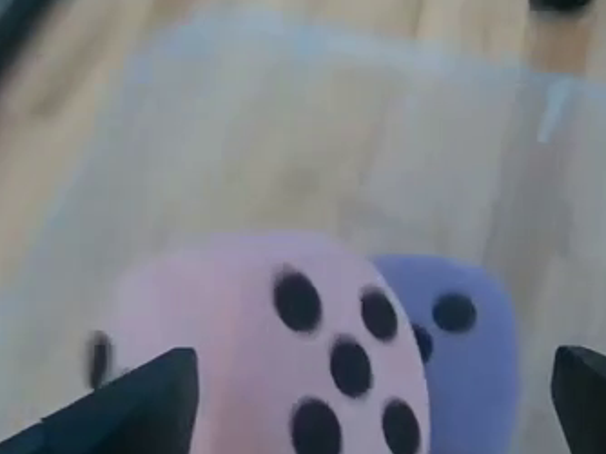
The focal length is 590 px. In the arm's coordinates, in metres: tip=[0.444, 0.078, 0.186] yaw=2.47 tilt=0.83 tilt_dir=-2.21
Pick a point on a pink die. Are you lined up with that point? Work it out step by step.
Pink die: at (309, 449)
Going straight down, the gripper lands at: (379, 427)
Gap right in the picture: about -0.017 m
Gap up in the picture: about -0.008 m
Picture right, in the arm's axes = (cos(yaw), sin(yaw)) = (cos(2.47), sin(2.47)) = (-0.783, 0.622)
Picture up, in the arm's axes = (-sin(yaw), cos(yaw)) = (-0.622, -0.783)
Move = gap right * picture right + gap up * picture up = -0.017 * (-0.783, 0.622) + (-0.008) * (-0.622, -0.783) = (0.018, -0.004) m
Goal = tip + move = (0.444, 0.078) + (0.018, -0.004) = (0.462, 0.074) m
Length of the move = sqrt(0.018^2 + (-0.004)^2) = 0.018 m
Lined up (within 0.02 m)? 0.018 < 0.02, so yes
